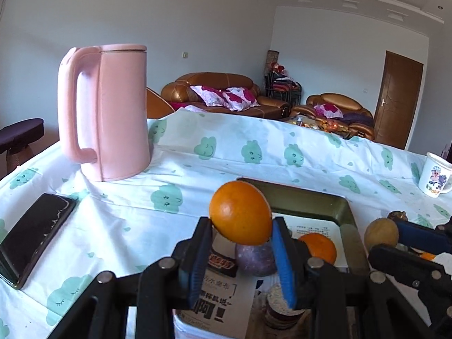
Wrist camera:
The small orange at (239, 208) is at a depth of 10.9 cm.
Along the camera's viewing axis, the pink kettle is 25.4 cm out.
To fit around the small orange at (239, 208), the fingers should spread 3.4 cm.
